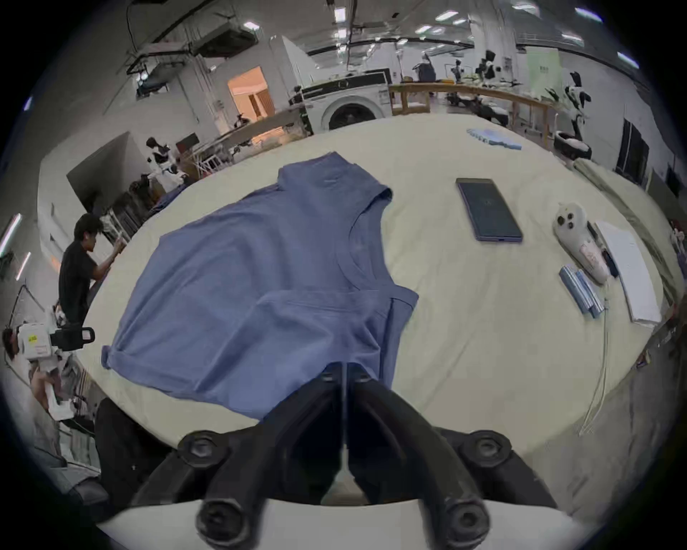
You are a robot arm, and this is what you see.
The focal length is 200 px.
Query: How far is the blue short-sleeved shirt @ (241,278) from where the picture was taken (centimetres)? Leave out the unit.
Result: 28.1
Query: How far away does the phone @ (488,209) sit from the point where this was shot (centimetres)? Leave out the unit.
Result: 25.7
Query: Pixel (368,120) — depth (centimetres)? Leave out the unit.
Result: 119.9
